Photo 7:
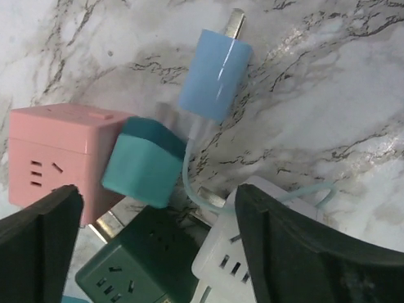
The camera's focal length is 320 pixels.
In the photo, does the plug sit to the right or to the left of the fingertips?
Left.
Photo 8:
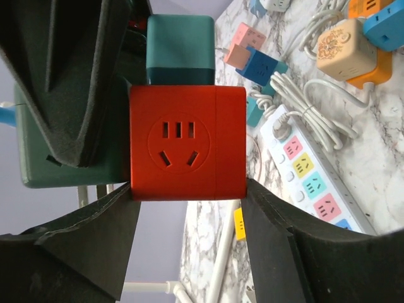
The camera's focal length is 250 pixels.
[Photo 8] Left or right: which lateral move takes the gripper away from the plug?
Left.
